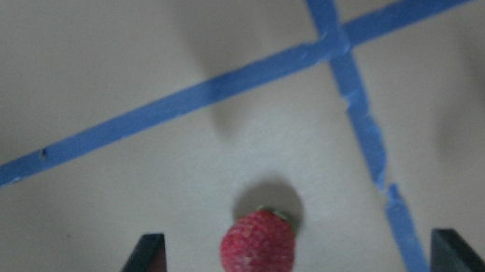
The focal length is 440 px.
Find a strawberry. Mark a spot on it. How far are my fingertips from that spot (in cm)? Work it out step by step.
Where the fingertips would meet: pixel (295, 240), depth ≈ 16.0 cm
Strawberry: pixel (257, 246), depth ≈ 17.0 cm
Forward = object depth − fingertip depth = 17.0 − 16.0 = 1.0 cm
Right of the fingertips ≈ -1.4 cm
Down from the fingertips ≈ 0.6 cm
Total distance = √(forward² + right² + down²) = √(1.0² + (-1.4)² + 0.6²) = 1.8 cm
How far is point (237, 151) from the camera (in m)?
0.18
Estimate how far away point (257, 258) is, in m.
0.17
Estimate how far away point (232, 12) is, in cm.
16.4
